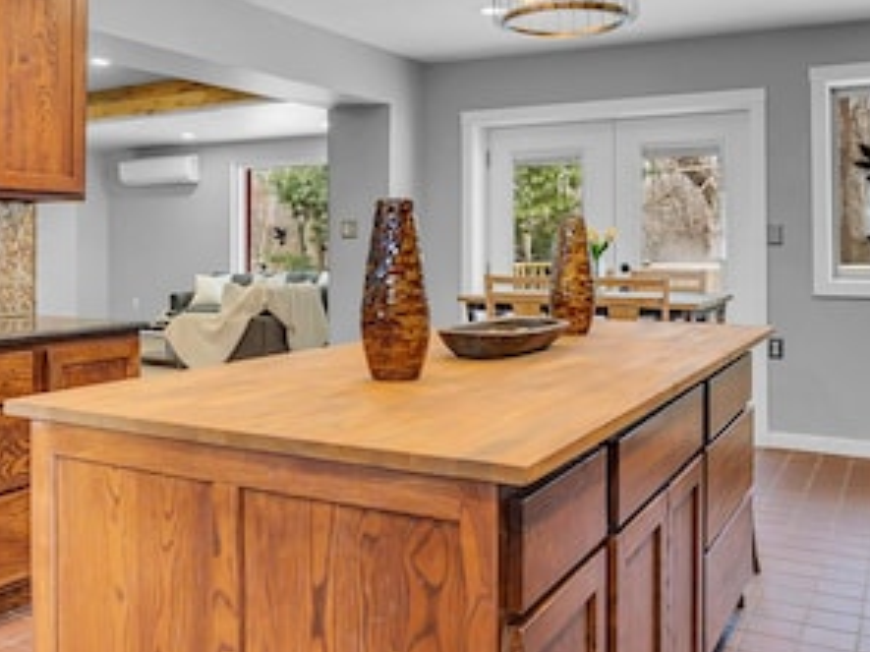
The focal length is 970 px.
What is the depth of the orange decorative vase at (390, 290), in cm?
194.6
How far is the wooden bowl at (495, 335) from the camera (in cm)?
232.2
